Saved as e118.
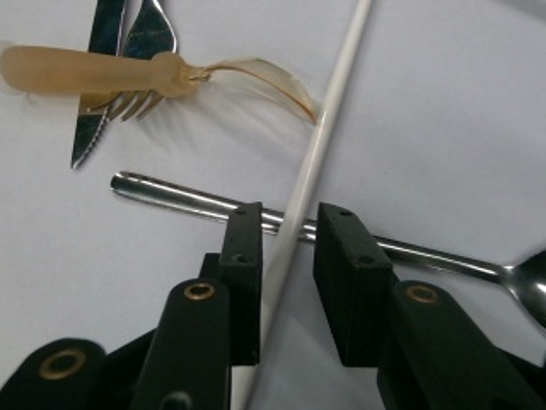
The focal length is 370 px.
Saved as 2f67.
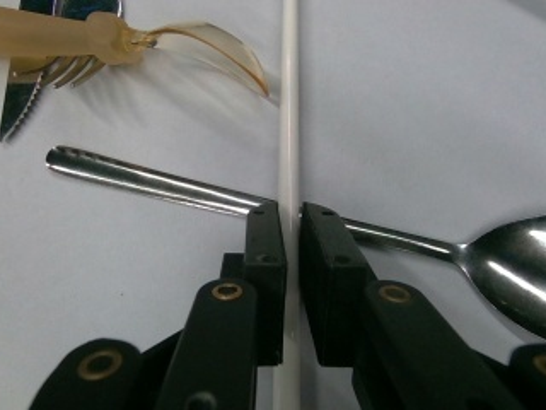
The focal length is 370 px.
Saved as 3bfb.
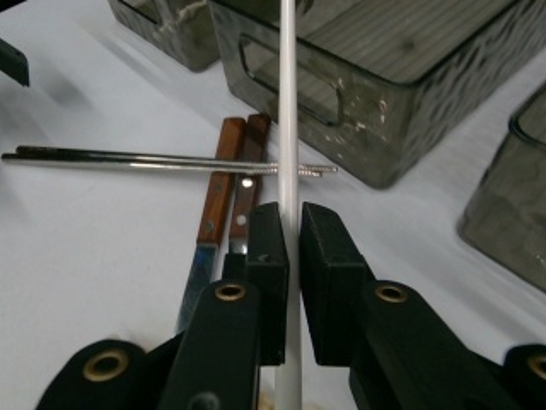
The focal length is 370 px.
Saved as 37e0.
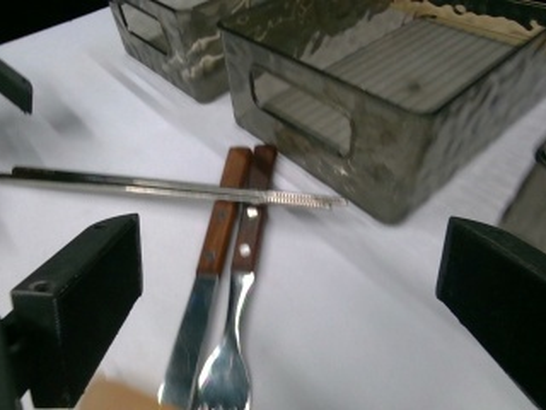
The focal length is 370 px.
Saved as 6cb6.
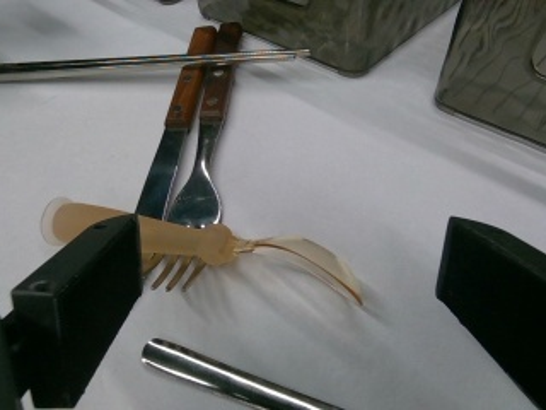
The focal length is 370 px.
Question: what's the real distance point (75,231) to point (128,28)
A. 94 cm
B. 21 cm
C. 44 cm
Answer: B

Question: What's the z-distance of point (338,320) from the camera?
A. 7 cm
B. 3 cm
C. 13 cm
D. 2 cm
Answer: C

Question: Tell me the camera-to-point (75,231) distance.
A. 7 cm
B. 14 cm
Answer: B

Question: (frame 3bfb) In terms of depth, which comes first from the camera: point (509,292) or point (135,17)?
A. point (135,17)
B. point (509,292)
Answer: B

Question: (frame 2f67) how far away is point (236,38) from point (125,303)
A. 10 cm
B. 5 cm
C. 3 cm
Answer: A

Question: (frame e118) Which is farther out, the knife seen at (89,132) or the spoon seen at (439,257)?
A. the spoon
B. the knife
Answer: B

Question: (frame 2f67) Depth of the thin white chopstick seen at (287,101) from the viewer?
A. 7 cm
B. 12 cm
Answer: B

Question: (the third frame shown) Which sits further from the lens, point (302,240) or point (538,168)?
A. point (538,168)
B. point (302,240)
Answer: A

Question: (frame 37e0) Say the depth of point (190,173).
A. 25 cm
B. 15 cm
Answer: A

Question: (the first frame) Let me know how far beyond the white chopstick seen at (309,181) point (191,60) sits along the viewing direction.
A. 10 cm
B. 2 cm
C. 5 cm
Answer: B

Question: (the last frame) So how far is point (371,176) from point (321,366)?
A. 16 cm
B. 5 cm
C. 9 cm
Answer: C

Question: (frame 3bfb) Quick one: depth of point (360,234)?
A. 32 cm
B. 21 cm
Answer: B

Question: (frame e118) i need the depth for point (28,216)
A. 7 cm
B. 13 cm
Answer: B

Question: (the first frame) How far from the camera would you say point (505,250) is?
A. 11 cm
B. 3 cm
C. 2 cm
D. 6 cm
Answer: A

